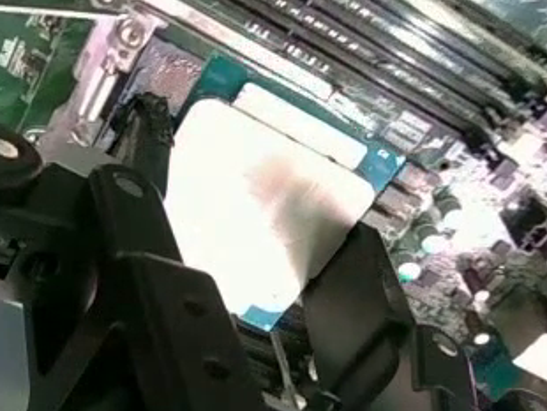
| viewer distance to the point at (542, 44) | 23 centimetres |
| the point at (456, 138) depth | 24 centimetres |
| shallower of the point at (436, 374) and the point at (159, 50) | the point at (436, 374) |
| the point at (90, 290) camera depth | 11 centimetres |
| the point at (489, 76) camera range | 23 centimetres |
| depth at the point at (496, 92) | 23 centimetres |
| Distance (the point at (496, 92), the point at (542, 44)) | 2 centimetres |
